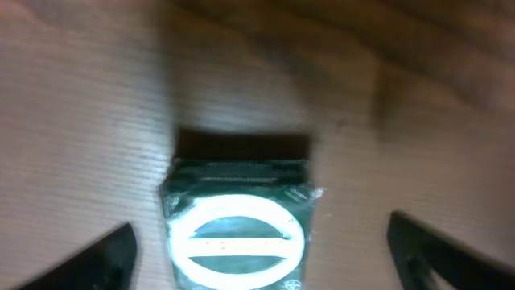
<question>How should the TCP move, along its own three axes, to reach the teal packet at 238,205, in inches?</question>
<answer>Left by 0.2 inches, up by 0.3 inches, forward by 0.4 inches.</answer>
